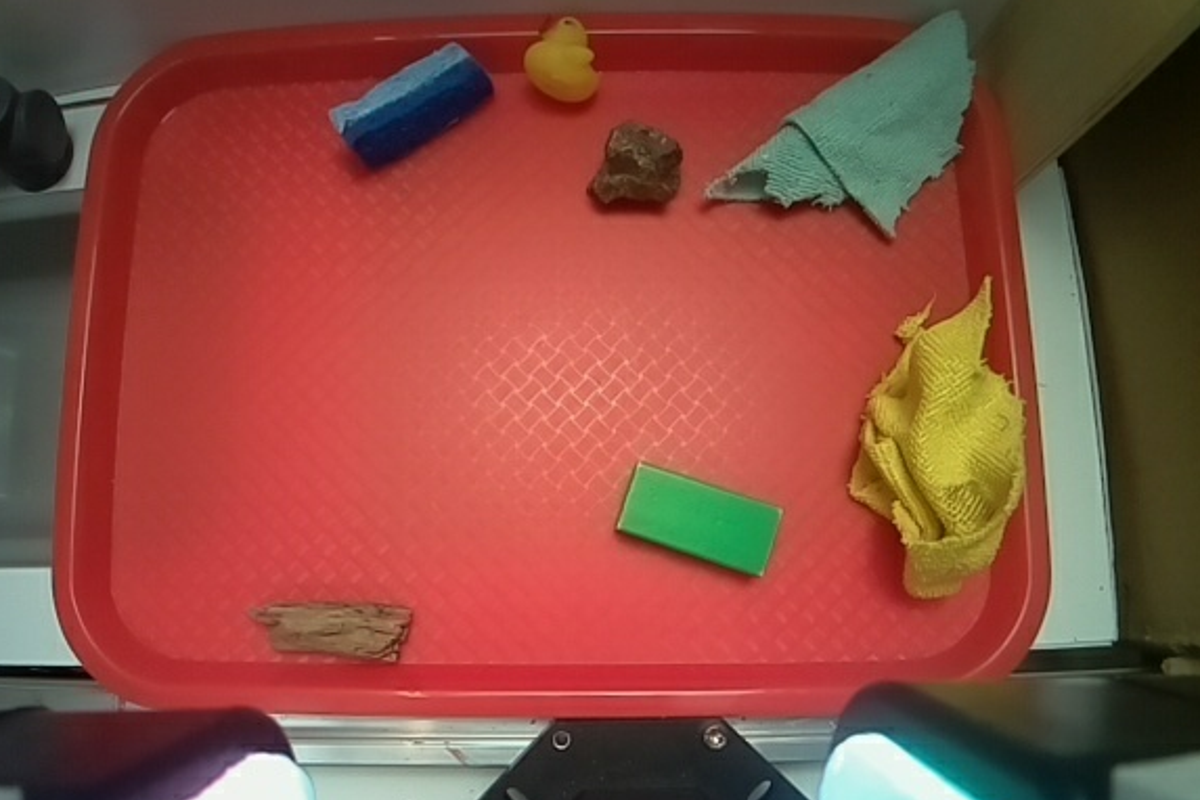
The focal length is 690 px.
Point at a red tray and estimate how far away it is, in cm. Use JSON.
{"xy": [532, 671], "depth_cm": 28.8}
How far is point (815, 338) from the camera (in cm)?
29.8
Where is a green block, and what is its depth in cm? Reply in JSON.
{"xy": [700, 518], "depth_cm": 28.4}
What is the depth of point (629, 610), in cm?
29.1
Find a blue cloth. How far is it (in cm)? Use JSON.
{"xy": [853, 132], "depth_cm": 28.6}
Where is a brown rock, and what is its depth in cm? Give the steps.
Position in the image: (635, 166)
Opposite edges: (627, 204), (655, 129)
Size in the image = sqrt((655 - 627)^2 + (204 - 129)^2) = 80 px
True size ≈ 3.4 cm
Depth = focal length * true size / size in the image = 690 * 3.4 / 80 = 29.3 cm
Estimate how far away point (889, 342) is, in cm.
29.7
